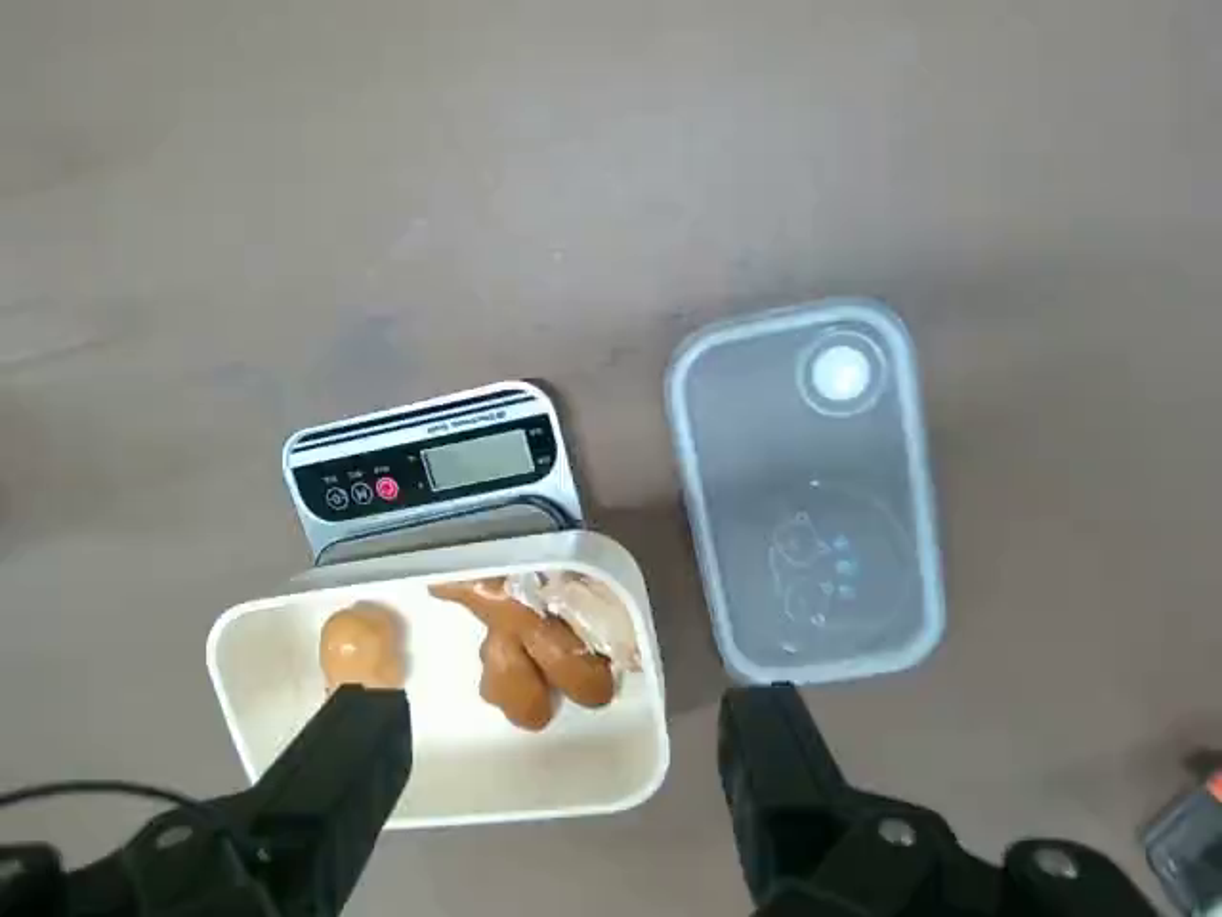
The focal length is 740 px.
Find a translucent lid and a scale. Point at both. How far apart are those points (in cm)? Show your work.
Translucent lid: at (791, 402), depth ≈ 35.2 cm
Scale: at (464, 467), depth ≈ 36.4 cm
Offset across the image ≈ 16.1 cm
Depth offset = 36.4 - 35.2 = 1.2 cm
Straight-line distance = √(offset across the image² + depth offset²) = √(16.1² + 1.2²) = 16.1 cm
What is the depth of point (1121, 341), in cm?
32.7
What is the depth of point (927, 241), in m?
0.327
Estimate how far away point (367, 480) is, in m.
0.372
